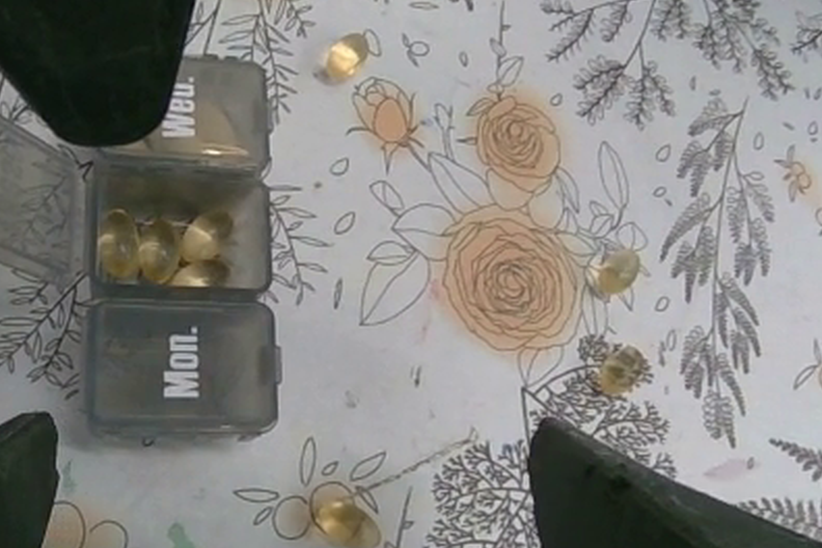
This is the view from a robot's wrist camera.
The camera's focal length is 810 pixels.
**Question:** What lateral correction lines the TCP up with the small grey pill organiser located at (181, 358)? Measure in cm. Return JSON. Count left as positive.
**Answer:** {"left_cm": 2.2}

